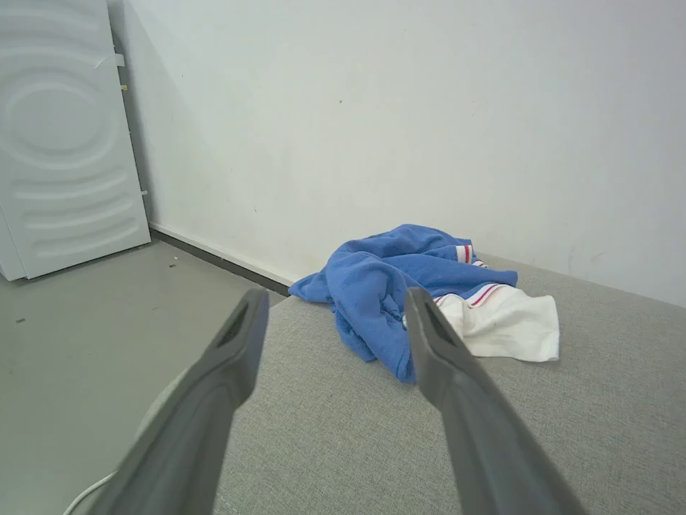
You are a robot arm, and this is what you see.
Seen from the camera, the garment seen at (394, 285) lies at a depth of 13 inches.
The white appliance seen at (44, 135) appears at a camera distance of 40 inches.
Of the spot at (14, 278) and the spot at (200, 31), the camera is closer to the spot at (200, 31).
Of the two, the spot at (386, 160) and the spot at (35, 146), the farther is the spot at (35, 146).
Judging by eye, the spot at (323, 392) is 11 inches from the camera.
Measured point to point, the spot at (652, 67) and the garment seen at (394, 285) are 19 inches apart.
The camera is separated from the spot at (82, 164) by 44 inches.
Measured from the camera, the spot at (652, 67) is 18 inches away.
